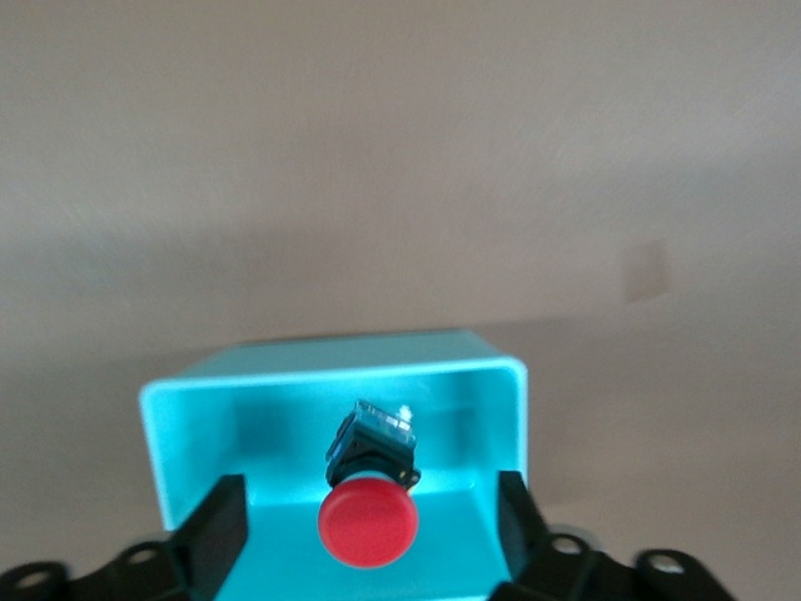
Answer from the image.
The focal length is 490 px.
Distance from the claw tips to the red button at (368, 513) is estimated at 2.3 centimetres.
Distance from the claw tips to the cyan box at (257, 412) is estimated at 11.1 centimetres.
